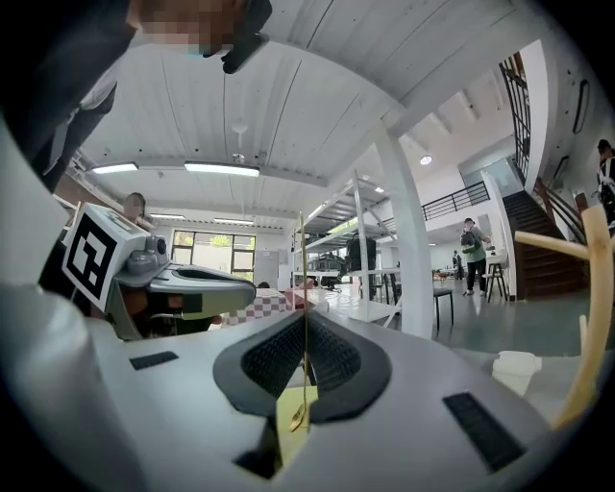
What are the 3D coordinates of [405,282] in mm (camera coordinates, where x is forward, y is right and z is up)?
(1205, 908, -376)

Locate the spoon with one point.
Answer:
[299, 414]

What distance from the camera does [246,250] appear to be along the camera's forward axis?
5.025 metres

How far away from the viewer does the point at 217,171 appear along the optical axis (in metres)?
1.902

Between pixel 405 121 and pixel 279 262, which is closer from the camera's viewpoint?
pixel 405 121

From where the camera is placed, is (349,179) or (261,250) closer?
(349,179)

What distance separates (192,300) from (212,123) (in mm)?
2410

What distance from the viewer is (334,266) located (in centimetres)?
194.2

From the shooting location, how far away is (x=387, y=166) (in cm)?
141.6

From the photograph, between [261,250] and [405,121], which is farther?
[261,250]

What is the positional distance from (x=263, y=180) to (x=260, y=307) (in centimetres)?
246.4

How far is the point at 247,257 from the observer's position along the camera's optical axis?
4.993 meters

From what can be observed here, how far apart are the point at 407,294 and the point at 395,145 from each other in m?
1.644

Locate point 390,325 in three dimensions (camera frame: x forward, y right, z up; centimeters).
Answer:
(159.7, 106.3, -108.2)

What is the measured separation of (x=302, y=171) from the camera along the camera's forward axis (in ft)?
8.616

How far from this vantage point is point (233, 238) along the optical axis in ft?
16.252

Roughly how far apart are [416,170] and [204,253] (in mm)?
9213

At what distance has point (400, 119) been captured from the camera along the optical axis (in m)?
1.208
